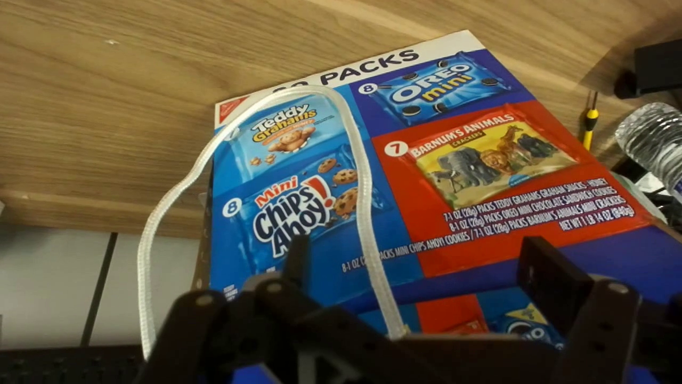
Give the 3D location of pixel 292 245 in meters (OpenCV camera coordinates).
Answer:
(-0.018, 0.019, 0.144)

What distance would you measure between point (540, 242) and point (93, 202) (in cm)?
43.8

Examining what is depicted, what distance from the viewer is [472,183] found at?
0.227 meters

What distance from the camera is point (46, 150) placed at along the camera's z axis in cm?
36.4

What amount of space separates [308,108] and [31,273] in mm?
350

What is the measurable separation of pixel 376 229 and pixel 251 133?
147 millimetres

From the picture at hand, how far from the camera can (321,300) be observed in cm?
19.4

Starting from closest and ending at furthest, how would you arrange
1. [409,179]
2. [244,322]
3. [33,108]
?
[244,322] → [409,179] → [33,108]

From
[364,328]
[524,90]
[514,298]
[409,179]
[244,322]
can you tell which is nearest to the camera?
[364,328]

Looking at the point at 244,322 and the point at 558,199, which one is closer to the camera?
the point at 244,322

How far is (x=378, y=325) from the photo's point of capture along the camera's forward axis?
0.178m

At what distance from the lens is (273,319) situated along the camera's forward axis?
105 millimetres

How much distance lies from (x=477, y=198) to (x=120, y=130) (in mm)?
323

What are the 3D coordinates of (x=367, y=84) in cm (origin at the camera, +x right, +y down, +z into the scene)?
(2.1, -9.0, 32.1)

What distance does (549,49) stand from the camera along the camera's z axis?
1.251 feet

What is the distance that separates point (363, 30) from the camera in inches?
13.17

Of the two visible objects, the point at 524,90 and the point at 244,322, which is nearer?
the point at 244,322

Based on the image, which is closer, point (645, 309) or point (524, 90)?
point (645, 309)

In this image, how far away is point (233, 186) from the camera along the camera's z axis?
0.273 meters

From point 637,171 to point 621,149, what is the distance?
0.054m

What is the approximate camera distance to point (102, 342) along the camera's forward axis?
0.391 m

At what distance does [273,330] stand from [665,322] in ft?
0.357

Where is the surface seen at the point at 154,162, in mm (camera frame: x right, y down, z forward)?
(-191, -32, 397)
